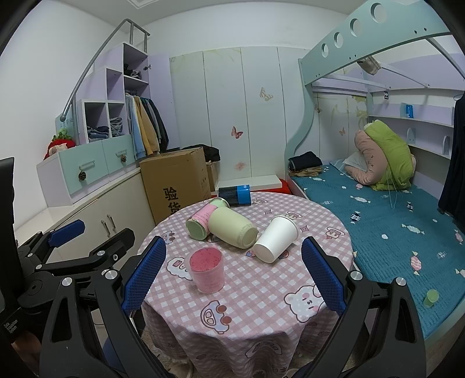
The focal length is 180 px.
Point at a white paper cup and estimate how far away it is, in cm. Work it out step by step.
Position in the image: (281, 231)
Endpoints: (265, 229), (285, 249)
Size in the image = sqrt((285 - 265)**2 + (249 - 229)**2) = 28 px
Real size ~ 5.8 cm
Distance = focal length * real size / size in the image = 180 * 5.8 / 28 = 37.3 cm
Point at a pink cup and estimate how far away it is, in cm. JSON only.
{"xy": [205, 269], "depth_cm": 26.8}
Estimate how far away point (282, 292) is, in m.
0.269
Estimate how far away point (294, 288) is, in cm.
27.1
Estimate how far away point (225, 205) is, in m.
0.528
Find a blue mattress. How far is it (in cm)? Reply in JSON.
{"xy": [378, 228], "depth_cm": 71.9}
